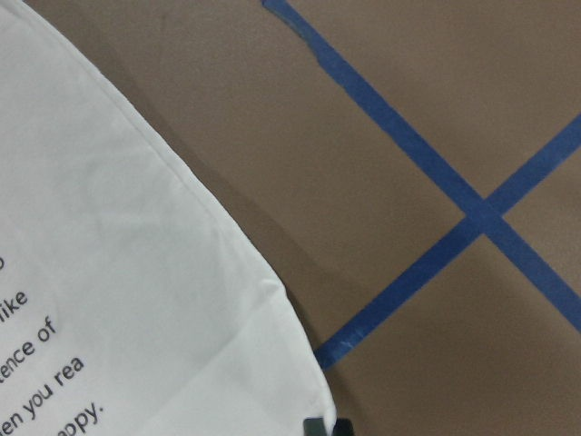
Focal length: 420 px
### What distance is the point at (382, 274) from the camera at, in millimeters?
189 millimeters

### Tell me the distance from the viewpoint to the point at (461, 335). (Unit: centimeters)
18 centimeters

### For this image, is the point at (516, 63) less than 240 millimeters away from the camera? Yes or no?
Yes

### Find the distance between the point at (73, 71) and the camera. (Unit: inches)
9 inches

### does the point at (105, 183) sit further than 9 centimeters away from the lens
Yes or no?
Yes

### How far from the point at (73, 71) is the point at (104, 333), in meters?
0.13 meters

